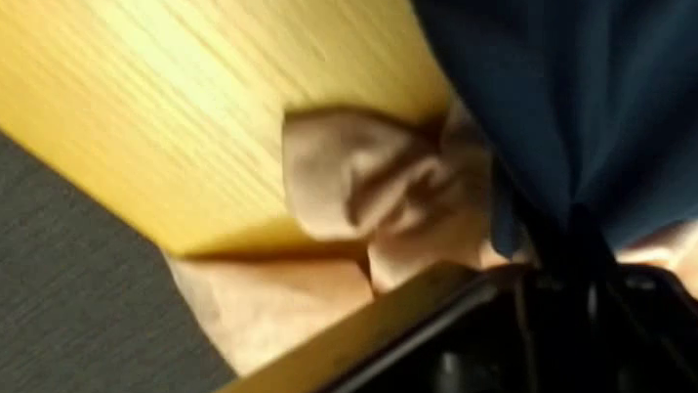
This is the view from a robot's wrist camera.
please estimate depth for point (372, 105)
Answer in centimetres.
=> I'd estimate 23.5 centimetres.
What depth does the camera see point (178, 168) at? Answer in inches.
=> 9.8 inches or so.
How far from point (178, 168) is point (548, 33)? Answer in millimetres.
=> They're about 136 millimetres apart.
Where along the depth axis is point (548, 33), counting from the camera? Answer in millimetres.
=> Estimated at 166 millimetres.
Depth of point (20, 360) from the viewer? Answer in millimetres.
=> It's about 1440 millimetres away.
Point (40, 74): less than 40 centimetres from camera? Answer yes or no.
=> yes
